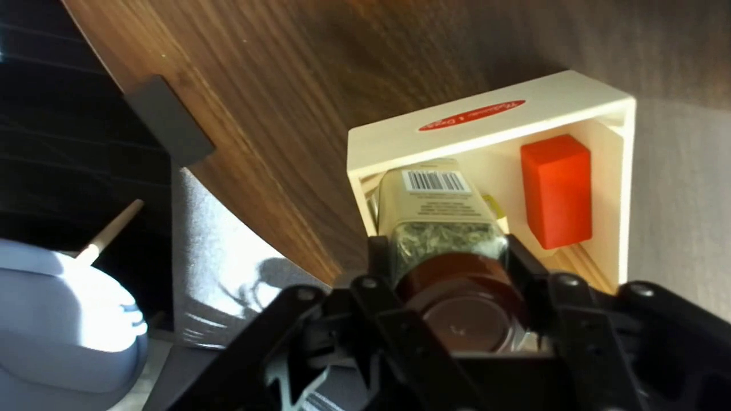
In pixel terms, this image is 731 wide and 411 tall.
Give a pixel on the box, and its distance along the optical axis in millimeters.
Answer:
[393, 146], 208 millimeters

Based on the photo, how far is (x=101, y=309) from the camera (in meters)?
1.18

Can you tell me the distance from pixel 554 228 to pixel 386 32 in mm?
143

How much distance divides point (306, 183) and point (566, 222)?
156mm

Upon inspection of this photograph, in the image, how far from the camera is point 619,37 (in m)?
0.23

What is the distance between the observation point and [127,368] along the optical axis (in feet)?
4.32

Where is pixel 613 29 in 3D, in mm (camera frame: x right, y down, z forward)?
(132, -97, 227)

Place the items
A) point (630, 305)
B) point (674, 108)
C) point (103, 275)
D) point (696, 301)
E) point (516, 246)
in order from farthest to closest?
point (103, 275), point (696, 301), point (674, 108), point (516, 246), point (630, 305)

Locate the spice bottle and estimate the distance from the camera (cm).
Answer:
(440,199), 16.9 cm

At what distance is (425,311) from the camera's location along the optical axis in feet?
0.43

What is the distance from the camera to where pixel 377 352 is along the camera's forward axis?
99mm

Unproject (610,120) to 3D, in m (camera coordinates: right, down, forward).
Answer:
(0.115, -0.042, 0.199)

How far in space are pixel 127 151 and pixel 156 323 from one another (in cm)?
64.7

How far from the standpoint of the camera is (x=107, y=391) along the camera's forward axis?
53.00 inches

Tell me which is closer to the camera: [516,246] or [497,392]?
[497,392]

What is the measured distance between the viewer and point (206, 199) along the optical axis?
1.01 metres

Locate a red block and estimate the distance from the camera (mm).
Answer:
(557, 194), 229 mm

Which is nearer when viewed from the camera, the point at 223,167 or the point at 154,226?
the point at 223,167

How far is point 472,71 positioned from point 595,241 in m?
0.12

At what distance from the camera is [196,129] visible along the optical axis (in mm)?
246
